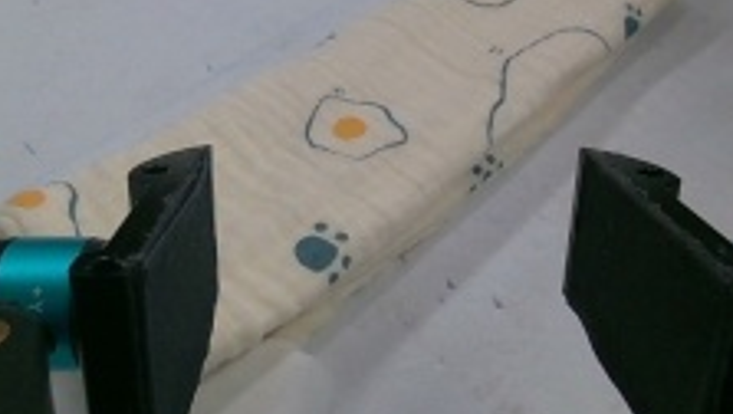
The camera sees the surface at (x=507, y=136) at a depth of 21.8 centimetres.
The z-distance from the camera to the surface at (x=50, y=218) is 17.2 centimetres.
In this image, the depth of the surface at (x=156, y=336) is roughly 7.6 centimetres.
Between the surface at (x=382, y=221) and the surface at (x=100, y=47), the greater distance from the camera belongs to the surface at (x=100, y=47).
The surface at (x=156, y=238) sits 7.7 centimetres from the camera.
Relative to the camera, the surface at (x=57, y=162) sits at a depth of 21.0 centimetres.
